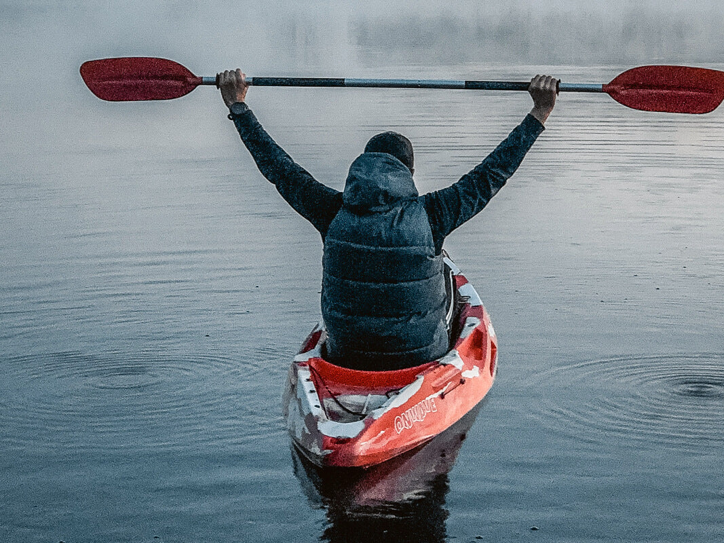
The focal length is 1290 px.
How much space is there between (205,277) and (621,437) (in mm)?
4477

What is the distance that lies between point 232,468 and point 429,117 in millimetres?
15079

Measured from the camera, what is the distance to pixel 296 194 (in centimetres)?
673

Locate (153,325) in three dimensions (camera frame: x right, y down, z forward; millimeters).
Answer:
(-1413, 365, 8745)

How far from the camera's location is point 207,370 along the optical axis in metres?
7.76

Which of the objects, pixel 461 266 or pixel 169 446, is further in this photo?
pixel 461 266

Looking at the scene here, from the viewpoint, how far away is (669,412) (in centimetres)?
679

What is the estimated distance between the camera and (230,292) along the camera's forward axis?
31.6 ft

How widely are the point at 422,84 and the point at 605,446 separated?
93.1 inches

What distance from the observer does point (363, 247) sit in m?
6.25

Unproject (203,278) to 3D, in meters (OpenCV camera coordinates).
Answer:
(-1.23, 0.06, 10.06)

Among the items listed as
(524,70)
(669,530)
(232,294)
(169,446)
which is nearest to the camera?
(669,530)

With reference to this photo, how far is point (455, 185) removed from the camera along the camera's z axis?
6.53 m

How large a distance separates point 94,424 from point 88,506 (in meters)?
1.11

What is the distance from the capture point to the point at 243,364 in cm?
787

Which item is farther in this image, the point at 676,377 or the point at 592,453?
the point at 676,377

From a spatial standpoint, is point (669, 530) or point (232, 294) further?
point (232, 294)

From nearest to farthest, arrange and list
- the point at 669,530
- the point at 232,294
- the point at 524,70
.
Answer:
the point at 669,530 < the point at 232,294 < the point at 524,70

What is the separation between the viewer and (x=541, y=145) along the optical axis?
17.6 metres

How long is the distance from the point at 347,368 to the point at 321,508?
0.97m

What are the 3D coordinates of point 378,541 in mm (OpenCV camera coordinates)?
(70, 1111, 5293)

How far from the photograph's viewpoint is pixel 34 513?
5.67m

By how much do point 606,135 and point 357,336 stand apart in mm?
12791
